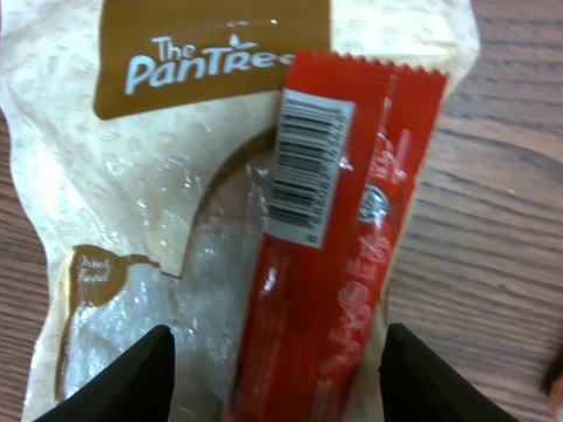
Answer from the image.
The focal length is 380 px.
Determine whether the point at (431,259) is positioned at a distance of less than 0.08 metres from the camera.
No
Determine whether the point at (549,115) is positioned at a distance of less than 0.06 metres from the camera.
No
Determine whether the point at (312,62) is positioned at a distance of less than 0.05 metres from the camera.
No
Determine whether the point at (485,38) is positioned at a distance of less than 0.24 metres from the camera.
Yes
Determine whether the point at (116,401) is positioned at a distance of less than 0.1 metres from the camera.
Yes
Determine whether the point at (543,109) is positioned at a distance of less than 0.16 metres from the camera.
Yes
